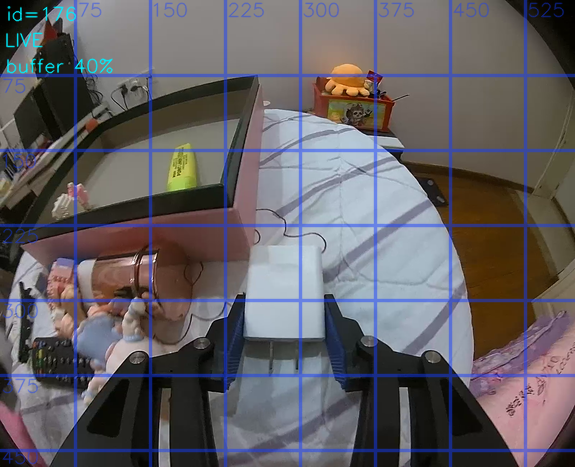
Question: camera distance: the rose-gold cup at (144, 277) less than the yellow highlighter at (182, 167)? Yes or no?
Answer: yes

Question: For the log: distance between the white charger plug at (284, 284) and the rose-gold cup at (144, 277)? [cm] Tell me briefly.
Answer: I get 7.1 cm.

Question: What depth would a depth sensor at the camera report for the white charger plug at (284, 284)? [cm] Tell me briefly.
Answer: The white charger plug at (284, 284) sits about 11.1 cm away.

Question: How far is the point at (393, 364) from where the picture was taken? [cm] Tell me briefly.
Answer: It's roughly 6.3 cm from the lens.

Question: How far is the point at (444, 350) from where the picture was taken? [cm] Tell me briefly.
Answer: Roughly 9.3 cm from the viewpoint.

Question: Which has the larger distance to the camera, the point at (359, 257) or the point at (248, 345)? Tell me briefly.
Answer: the point at (359, 257)

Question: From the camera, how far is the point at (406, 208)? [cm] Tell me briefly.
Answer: Close to 15.3 cm.

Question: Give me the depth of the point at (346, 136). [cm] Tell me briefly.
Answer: Roughly 21.4 cm from the viewpoint.

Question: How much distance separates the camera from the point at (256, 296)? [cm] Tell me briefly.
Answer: 10.8 cm from the camera.

